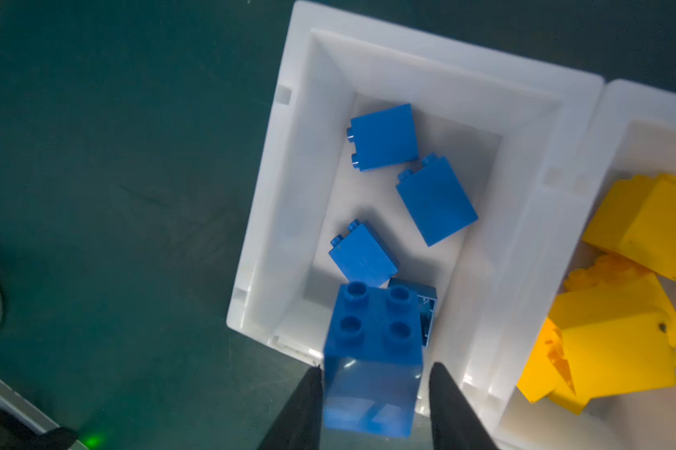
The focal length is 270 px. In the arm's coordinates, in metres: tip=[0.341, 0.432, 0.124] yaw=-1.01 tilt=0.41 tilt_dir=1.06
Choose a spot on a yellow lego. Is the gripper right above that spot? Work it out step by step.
Yellow lego: pixel (653, 222)
Spot straight below the gripper: (366, 384)
Offset right in the image: about 0.137 m
Offset up in the image: about 0.046 m
Image right, in the arm's axes = (cos(yaw), sin(yaw)) = (cos(-1.01), sin(-1.01)) = (0.532, -0.847)
Image up, in the arm's axes = (-sin(yaw), cos(yaw)) = (0.847, 0.532)
Move = offset right * image right + offset up * image up = 0.137 * (0.532, -0.847) + 0.046 * (0.847, 0.532) = (0.112, -0.092) m
Goal = tip + move = (0.341, 0.432) + (0.112, -0.092) = (0.453, 0.340) m
Length of the move = sqrt(0.112^2 + (-0.092)^2) = 0.145 m
Lined up (within 0.02 m)? 0.145 >= 0.02, so no
